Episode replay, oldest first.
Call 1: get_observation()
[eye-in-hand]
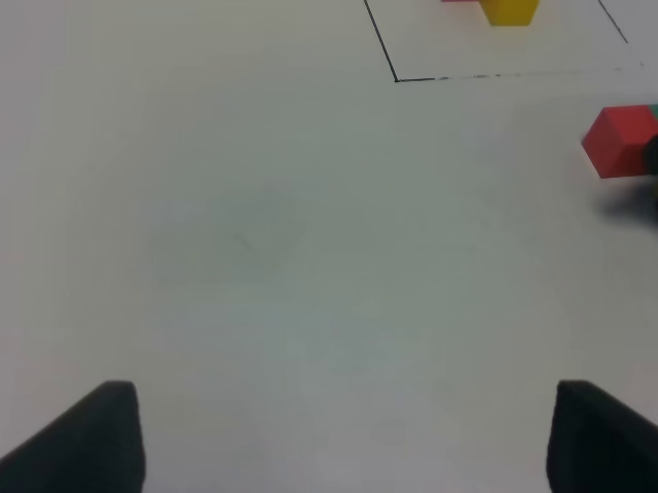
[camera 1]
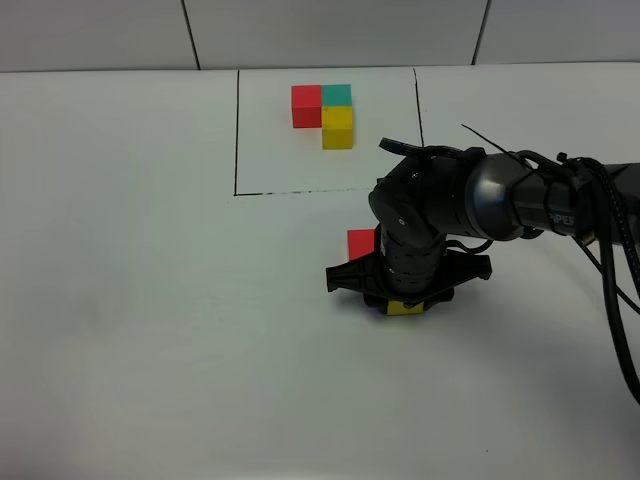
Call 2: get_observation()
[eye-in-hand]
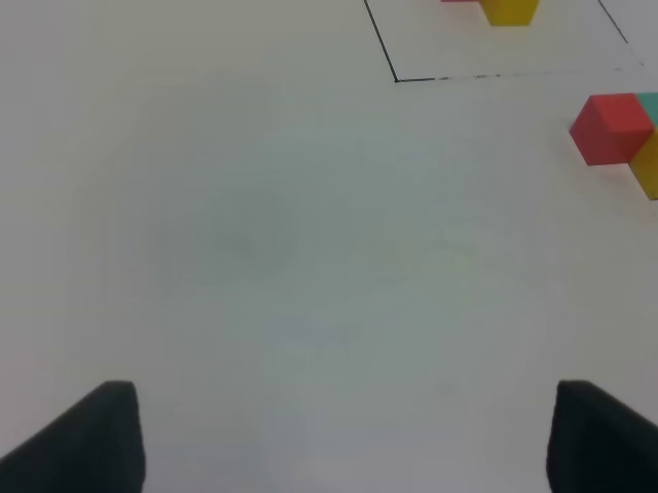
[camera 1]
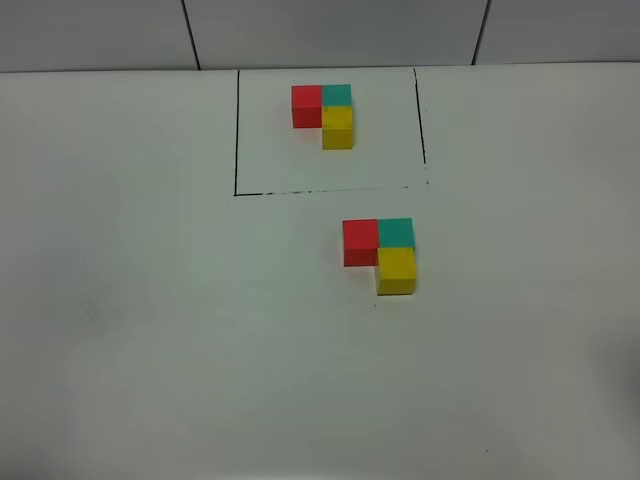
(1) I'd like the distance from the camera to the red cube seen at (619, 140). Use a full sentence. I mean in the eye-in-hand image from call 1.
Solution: The red cube seen at (619, 140) lies at roughly 473 mm from the camera.
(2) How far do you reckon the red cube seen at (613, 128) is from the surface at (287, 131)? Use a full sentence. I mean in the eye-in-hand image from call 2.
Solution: As the crow flies, the red cube seen at (613, 128) to the surface at (287, 131) is 246 mm.
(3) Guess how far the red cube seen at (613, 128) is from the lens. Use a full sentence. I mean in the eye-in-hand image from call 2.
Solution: In camera coordinates, the red cube seen at (613, 128) has a depth of 475 mm.
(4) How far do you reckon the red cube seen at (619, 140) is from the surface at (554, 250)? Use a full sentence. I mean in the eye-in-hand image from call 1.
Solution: Between the red cube seen at (619, 140) and the surface at (554, 250), the distance is 106 mm.
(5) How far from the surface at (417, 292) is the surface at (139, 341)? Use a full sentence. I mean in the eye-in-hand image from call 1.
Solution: The Euclidean distance from the surface at (139, 341) to the surface at (417, 292) measures 178 mm.
